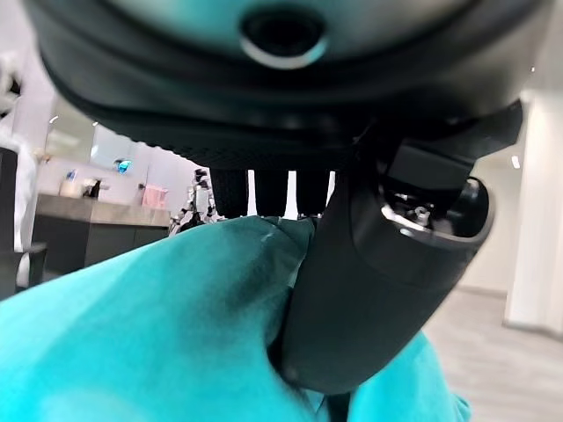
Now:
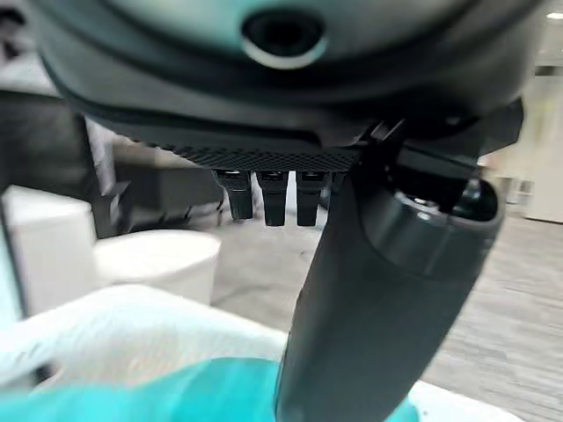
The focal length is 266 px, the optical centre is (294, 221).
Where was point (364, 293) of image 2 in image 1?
on the gripper
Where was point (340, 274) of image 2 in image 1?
on the gripper
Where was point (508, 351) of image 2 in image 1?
out of view
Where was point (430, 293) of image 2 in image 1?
on the gripper
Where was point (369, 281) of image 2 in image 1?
on the gripper
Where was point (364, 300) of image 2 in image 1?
on the gripper
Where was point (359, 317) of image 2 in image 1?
on the gripper
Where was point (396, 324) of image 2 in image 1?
on the gripper
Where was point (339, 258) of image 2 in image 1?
on the gripper
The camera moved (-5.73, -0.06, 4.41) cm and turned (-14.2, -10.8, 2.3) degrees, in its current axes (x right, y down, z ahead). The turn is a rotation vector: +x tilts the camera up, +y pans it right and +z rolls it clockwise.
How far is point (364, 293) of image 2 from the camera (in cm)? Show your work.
In image 1: it moves with the camera, so can't triangulate
Estimated depth ≈ 6.6 cm
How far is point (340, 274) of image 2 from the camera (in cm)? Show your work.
In image 1: it moves with the camera, so can't triangulate
Estimated depth ≈ 6.9 cm
